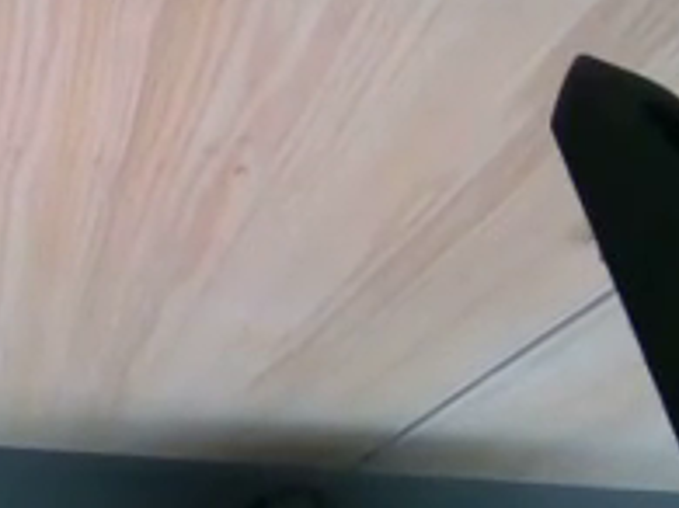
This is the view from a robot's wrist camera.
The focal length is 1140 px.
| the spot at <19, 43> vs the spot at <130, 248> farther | the spot at <130, 248> |
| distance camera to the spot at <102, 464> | 101.3 cm |
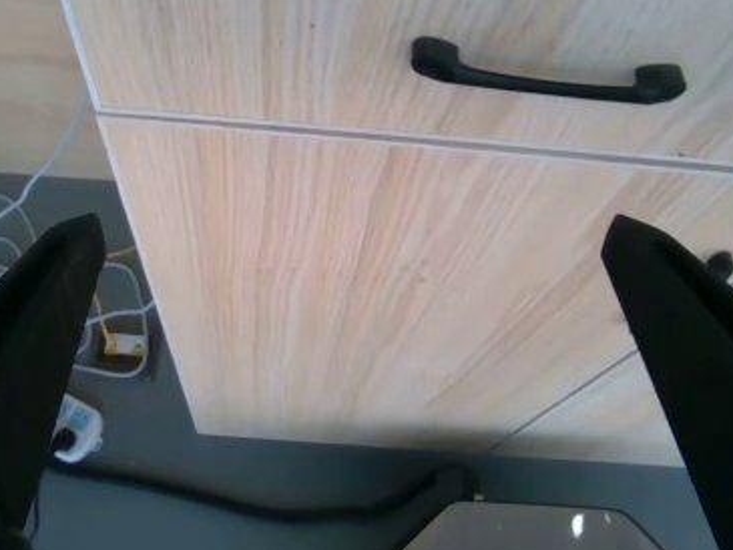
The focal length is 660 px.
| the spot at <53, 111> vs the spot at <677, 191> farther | the spot at <53, 111> |
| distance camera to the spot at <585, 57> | 30.4 cm |
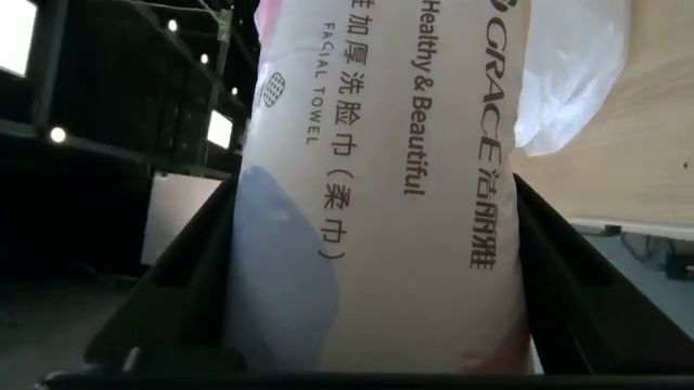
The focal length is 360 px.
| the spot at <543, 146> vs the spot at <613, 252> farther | the spot at <613, 252> |
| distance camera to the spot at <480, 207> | 8.1 cm |
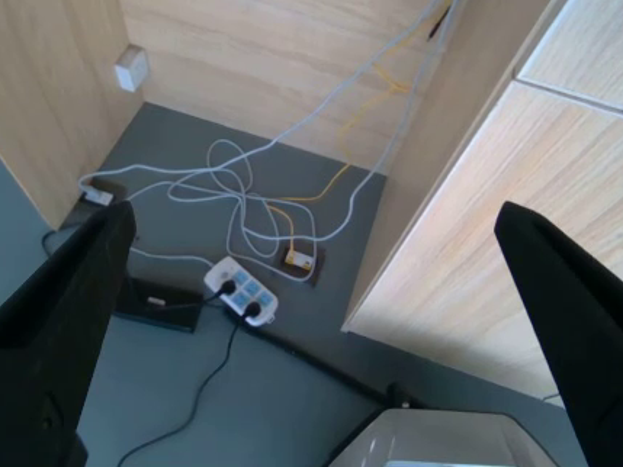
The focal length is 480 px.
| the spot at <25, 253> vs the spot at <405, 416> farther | the spot at <25, 253> |
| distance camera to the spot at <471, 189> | 54.5 cm |
